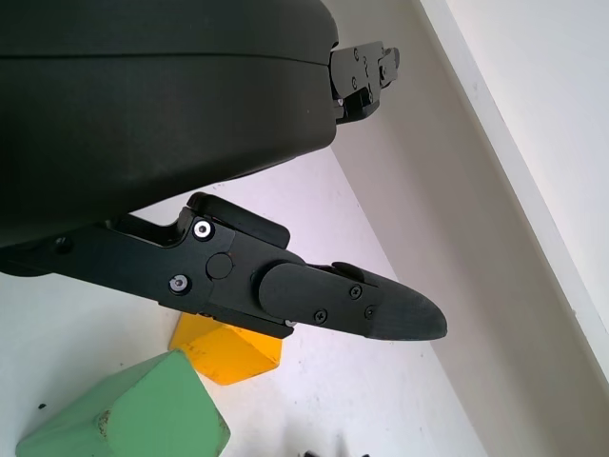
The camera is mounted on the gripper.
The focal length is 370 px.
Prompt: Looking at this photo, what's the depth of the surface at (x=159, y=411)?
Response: Approx. 5.4 in.

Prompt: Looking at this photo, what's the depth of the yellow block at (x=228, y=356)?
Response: Approx. 8.3 in.

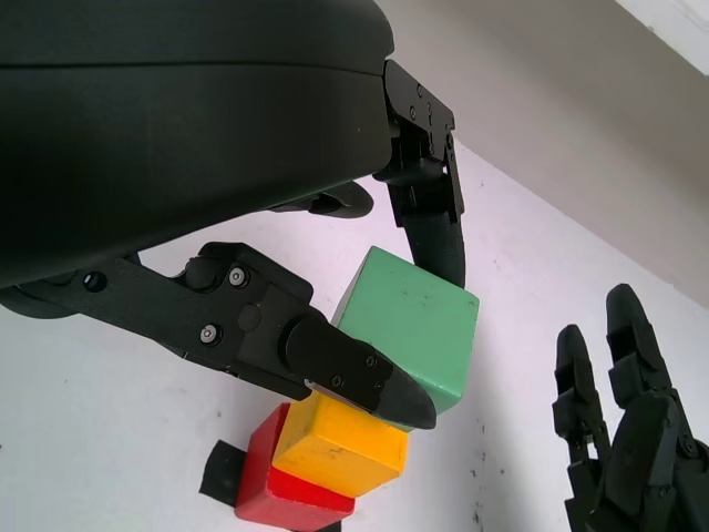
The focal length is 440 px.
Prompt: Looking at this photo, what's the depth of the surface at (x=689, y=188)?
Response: Approx. 24.0 in.

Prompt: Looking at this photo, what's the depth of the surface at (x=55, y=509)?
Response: Approx. 7.6 in.

